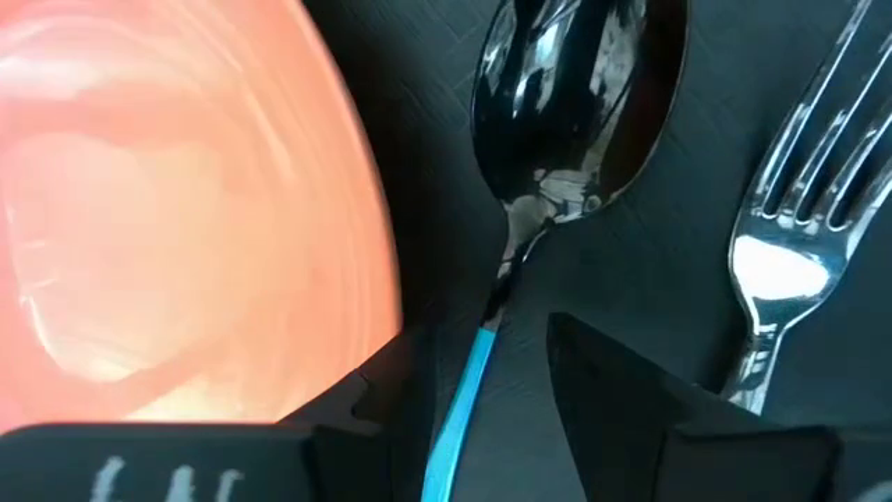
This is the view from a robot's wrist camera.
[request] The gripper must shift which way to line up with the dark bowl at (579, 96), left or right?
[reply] Right, as far as I can tell.
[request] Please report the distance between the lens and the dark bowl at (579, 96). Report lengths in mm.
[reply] The camera is 101 mm from the dark bowl at (579, 96).
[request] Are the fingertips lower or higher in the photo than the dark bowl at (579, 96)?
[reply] The fingertips are lower in the photo.
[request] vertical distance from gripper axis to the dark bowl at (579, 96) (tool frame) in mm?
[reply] 53 mm up in the wrist view.
